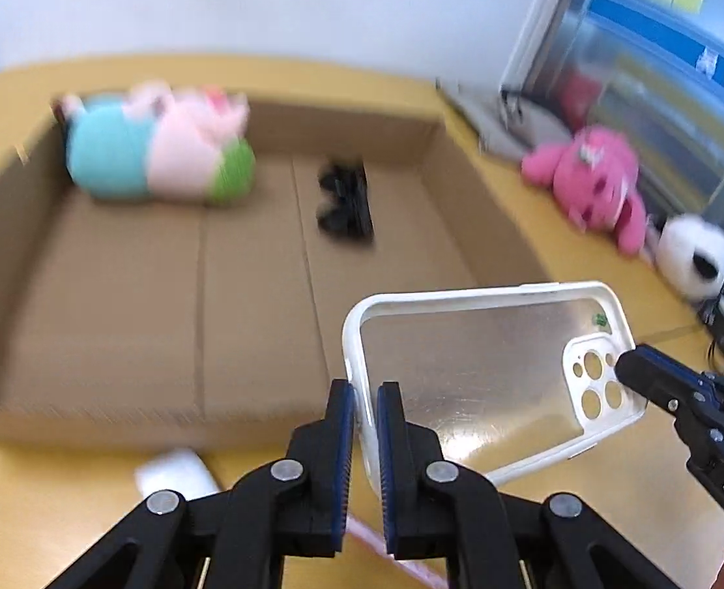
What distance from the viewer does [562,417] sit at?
0.489ft

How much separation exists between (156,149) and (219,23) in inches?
24.15

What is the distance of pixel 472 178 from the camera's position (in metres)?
0.395

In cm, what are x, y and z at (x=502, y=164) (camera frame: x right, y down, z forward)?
(24.3, -22.4, 64.2)

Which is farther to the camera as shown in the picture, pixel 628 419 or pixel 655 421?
pixel 655 421

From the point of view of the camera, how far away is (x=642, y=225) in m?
0.547

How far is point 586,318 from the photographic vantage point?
0.545 feet

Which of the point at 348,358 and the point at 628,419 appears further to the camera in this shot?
the point at 628,419

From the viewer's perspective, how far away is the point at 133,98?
0.290m

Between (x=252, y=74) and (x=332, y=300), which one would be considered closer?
(x=332, y=300)

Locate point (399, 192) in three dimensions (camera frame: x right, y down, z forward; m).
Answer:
(0.046, -0.124, 0.476)

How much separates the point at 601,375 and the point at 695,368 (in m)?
0.443

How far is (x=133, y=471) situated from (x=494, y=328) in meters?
0.225

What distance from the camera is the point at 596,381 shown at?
0.517 feet

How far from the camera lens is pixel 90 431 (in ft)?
0.560

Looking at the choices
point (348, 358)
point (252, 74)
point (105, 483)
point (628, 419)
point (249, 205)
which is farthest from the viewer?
point (252, 74)

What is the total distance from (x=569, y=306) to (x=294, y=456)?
14.0 cm

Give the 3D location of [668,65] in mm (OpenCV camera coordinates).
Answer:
(677, -498, 580)

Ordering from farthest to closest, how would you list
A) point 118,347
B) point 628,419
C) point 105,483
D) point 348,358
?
point 118,347 → point 105,483 → point 628,419 → point 348,358

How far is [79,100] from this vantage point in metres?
0.284

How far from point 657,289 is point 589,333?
0.515 m

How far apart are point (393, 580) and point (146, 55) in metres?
0.972

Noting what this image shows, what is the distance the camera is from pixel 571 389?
15.5 centimetres
